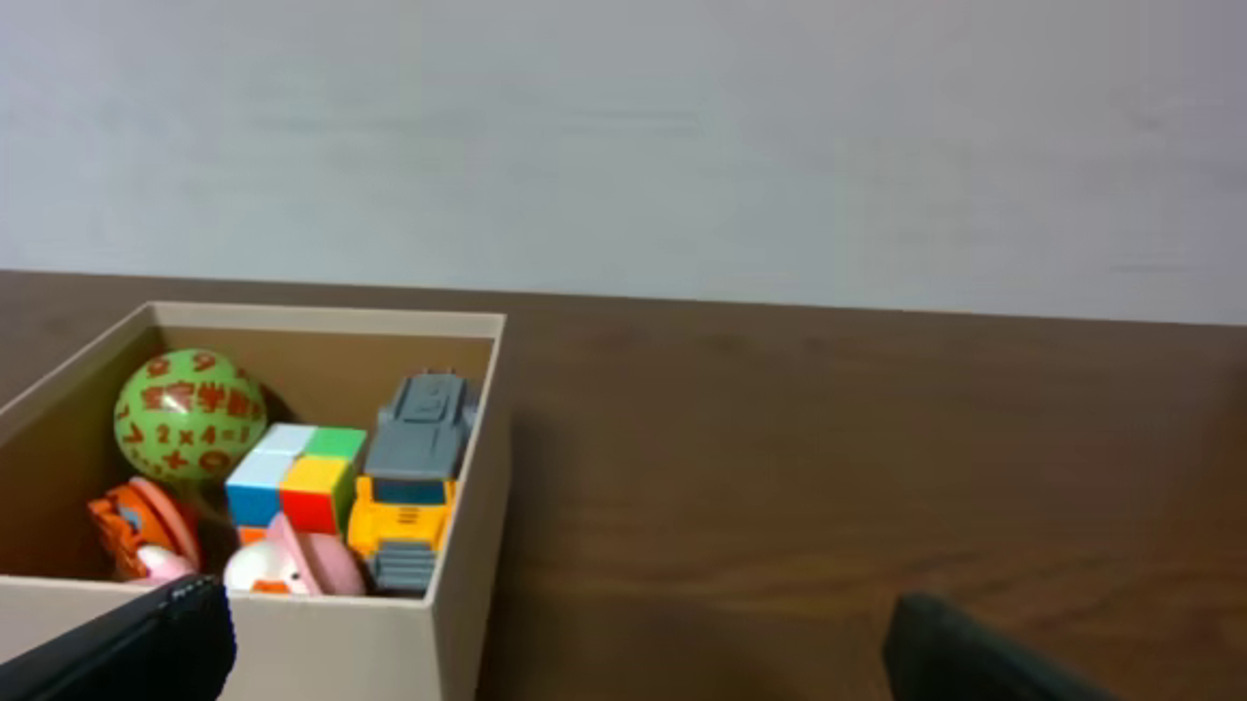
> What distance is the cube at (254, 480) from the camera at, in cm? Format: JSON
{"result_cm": 30.4}
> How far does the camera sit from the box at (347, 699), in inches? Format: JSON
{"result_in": 7.8}
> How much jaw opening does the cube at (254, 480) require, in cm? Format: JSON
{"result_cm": 2.4}
